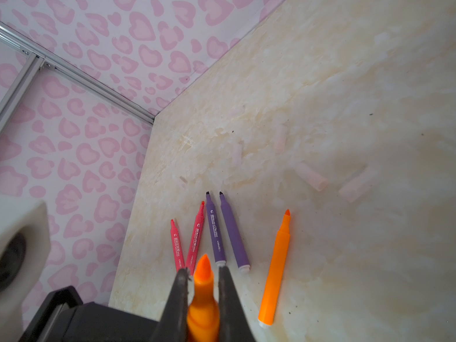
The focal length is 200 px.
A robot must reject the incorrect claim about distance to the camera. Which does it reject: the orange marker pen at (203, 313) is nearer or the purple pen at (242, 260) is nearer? the purple pen is nearer
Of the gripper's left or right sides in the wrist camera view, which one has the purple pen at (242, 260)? right
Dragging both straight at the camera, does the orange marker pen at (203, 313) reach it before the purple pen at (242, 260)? yes
